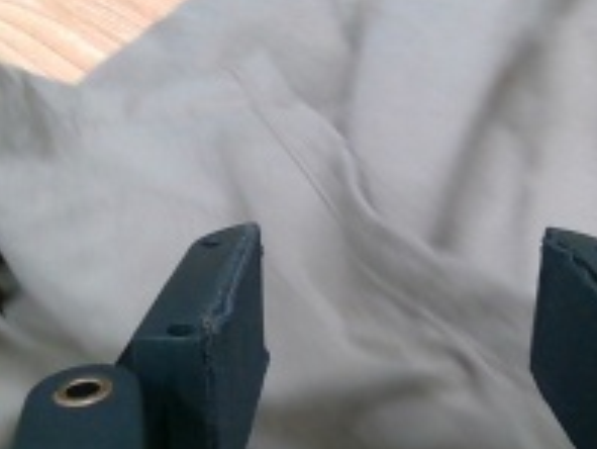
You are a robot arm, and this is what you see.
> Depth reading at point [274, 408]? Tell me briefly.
Depth: 0.163 metres.
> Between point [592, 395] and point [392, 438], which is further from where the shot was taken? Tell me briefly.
Farther: point [392, 438]
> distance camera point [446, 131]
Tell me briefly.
It's 0.217 metres away.
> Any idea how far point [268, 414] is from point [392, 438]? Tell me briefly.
~0.031 metres
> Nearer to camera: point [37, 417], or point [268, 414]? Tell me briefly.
Point [37, 417] sits closer.
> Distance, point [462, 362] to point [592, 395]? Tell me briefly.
About 0.084 metres apart.
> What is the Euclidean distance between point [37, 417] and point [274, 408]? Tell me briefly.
Close to 0.101 metres.
